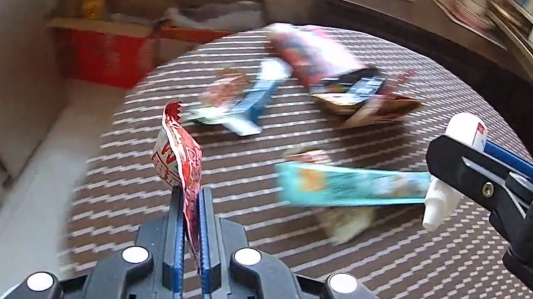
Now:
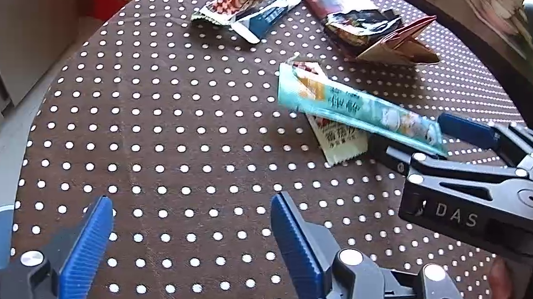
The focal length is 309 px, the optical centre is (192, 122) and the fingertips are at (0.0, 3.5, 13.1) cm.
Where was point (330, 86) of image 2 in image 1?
[329, 171]
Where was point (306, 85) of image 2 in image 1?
[308, 177]
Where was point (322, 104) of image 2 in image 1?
[325, 193]
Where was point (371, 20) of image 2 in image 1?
[355, 83]
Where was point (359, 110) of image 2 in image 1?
[357, 189]
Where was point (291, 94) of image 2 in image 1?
[297, 192]
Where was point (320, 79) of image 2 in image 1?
[319, 167]
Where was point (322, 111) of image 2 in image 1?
[325, 200]
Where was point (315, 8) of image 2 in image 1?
[301, 77]
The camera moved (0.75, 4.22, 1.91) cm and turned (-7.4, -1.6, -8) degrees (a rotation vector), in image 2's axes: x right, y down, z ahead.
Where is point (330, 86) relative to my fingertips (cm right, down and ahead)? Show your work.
In image 1: (329, 171)
Lens distortion: too large to triangulate
Estimated depth ≈ 17.3 cm
Right of the camera ≈ 8.4 cm
Down from the camera ≈ -2.2 cm
Offset = (right, down, depth) - fingertips = (8.4, -2.2, 17.3) - (0.0, 3.5, 13.1) = (8.4, -5.7, 4.2) cm
Between the fingers? no
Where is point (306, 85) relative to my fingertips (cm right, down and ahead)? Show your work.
In image 1: (308, 177)
Lens distortion: too large to triangulate
Estimated depth ≈ 17.0 cm
Right of the camera ≈ 6.7 cm
Down from the camera ≈ -2.1 cm
Offset = (right, down, depth) - fingertips = (6.7, -2.1, 17.0) - (0.0, 3.5, 13.1) = (6.7, -5.6, 3.9) cm
Between the fingers? no
